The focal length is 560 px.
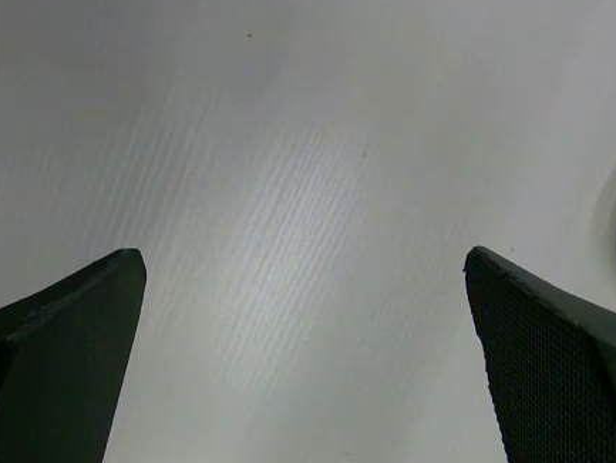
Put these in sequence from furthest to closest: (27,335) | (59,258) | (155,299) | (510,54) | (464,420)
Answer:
(464,420), (510,54), (155,299), (59,258), (27,335)

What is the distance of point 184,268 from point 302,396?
0.11m

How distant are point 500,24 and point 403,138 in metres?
0.08

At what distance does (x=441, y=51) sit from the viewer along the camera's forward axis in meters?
0.29

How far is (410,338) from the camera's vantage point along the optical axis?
0.34 meters

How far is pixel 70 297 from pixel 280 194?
18.1cm

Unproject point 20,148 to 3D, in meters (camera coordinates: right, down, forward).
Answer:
(-0.124, -0.035, 0.233)

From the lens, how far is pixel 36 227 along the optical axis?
0.804 feet

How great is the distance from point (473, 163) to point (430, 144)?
0.03 meters

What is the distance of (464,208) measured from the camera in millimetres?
325

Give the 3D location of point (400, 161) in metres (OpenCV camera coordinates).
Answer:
(0.050, -0.038, 0.301)

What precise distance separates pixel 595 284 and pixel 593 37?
0.16 metres

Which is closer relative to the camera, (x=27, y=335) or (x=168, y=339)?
(x=27, y=335)

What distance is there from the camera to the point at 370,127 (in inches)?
11.37

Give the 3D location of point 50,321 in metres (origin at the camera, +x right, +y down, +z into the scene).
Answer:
(-0.045, 0.016, 0.097)

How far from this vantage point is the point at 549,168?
0.34 metres

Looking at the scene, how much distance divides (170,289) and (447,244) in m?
0.16

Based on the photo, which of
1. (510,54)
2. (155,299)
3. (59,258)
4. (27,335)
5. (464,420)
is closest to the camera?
(27,335)

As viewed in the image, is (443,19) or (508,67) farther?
(508,67)

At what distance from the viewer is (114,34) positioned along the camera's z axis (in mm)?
233

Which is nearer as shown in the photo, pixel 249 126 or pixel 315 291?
pixel 249 126

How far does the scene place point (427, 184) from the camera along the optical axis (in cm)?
31.2

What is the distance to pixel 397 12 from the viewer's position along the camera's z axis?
275 millimetres
